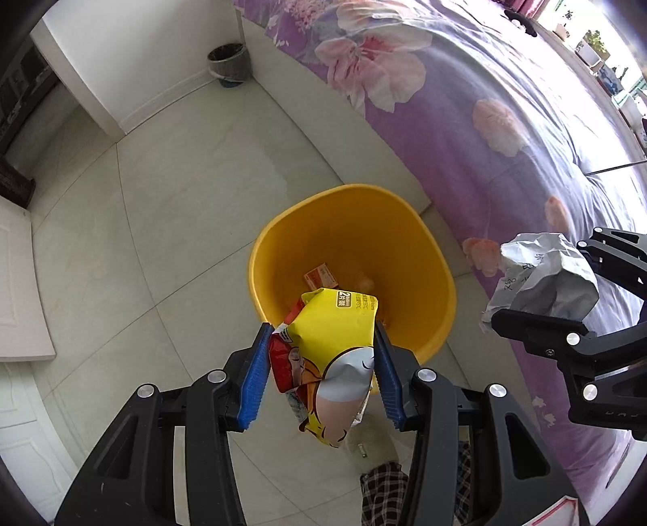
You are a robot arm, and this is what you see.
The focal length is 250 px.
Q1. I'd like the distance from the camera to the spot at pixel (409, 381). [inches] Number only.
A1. 2.9

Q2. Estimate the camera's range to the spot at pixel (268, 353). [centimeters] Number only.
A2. 10.2

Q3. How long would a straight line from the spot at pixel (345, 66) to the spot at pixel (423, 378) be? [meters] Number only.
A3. 0.401

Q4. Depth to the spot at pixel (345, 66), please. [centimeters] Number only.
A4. 28.4

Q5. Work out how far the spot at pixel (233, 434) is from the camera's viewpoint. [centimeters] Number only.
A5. 53.9

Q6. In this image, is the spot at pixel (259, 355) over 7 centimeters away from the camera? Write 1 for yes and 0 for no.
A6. 1

